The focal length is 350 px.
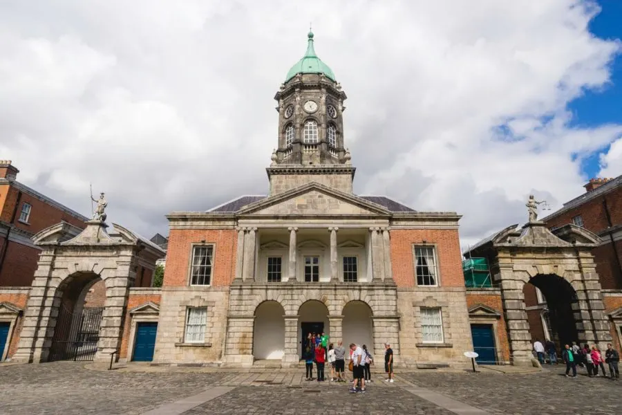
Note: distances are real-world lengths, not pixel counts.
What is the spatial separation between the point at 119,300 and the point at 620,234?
35.8m

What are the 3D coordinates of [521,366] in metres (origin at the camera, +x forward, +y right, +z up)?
(20.92, 12.56, -9.47)

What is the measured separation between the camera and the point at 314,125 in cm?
3225

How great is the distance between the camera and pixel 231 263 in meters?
23.2

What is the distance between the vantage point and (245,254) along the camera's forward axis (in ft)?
75.2

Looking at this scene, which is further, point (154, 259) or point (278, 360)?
point (154, 259)

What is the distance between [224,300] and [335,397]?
12370 millimetres

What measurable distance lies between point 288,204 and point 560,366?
20.7m

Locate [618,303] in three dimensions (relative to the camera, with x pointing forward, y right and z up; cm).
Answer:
(2275, 1999, -621)

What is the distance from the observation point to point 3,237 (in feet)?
86.9

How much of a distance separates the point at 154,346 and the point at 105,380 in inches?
268

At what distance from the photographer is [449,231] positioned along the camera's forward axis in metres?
23.9

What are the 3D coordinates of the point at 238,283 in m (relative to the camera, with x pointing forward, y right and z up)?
(22.11, -4.60, -4.77)

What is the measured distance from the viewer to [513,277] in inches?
901

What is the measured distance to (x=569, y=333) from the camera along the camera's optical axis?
918 inches

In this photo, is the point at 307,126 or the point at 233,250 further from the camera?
the point at 307,126

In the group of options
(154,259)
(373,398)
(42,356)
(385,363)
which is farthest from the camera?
(154,259)

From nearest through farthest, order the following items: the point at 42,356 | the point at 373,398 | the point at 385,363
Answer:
the point at 373,398 < the point at 385,363 < the point at 42,356

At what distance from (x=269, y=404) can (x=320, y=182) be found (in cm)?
1803

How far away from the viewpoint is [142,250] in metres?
25.0

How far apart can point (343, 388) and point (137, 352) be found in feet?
50.6

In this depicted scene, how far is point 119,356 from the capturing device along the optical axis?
2203cm

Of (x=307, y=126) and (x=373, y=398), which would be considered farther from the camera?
(x=307, y=126)
